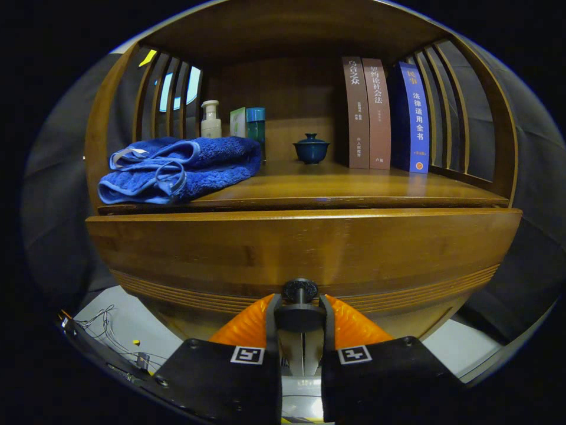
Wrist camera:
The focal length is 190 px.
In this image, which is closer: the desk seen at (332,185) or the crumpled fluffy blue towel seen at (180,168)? crumpled fluffy blue towel
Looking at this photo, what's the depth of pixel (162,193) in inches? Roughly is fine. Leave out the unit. 6
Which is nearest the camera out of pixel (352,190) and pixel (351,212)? pixel (351,212)
